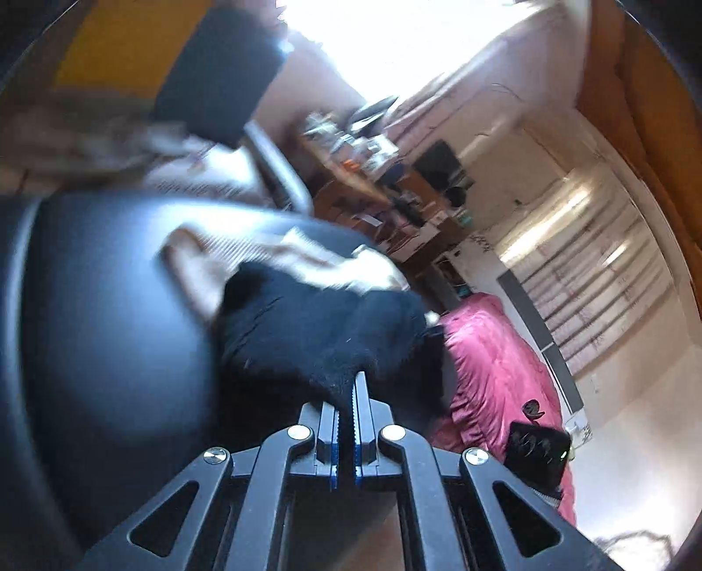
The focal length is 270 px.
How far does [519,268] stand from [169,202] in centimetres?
313.3

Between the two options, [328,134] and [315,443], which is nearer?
[315,443]

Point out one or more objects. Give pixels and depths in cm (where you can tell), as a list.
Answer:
- black office chair seat [109, 307]
- pink bedspread [496, 359]: 115.1 cm
- cluttered wooden shelf [373, 175]: 139.7 cm

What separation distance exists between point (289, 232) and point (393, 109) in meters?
1.25

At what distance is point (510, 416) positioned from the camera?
0.96m

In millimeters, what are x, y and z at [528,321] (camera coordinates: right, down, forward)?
(2011, 166, 2457)

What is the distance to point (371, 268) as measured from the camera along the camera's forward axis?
587 mm

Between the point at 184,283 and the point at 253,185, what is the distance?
538 mm

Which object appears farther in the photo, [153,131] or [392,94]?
[392,94]

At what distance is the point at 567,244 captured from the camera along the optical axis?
2.18m

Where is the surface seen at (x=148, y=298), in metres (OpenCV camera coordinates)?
(-0.213, -0.008, 0.238)

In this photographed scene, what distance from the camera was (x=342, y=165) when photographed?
1.18 meters

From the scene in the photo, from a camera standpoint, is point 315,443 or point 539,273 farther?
point 539,273

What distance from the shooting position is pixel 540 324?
7.872ft

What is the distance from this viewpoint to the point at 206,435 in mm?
209

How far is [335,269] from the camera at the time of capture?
1.617 feet

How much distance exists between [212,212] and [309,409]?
403 millimetres

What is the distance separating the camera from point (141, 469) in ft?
0.48
